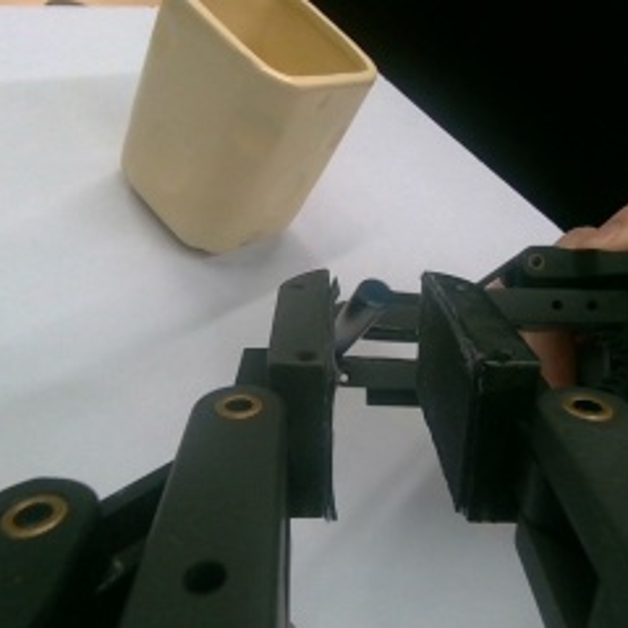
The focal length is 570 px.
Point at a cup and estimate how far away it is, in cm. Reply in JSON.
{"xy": [255, 82], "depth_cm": 22.8}
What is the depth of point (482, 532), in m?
0.276
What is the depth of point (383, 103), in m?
0.523
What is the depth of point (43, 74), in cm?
33.7
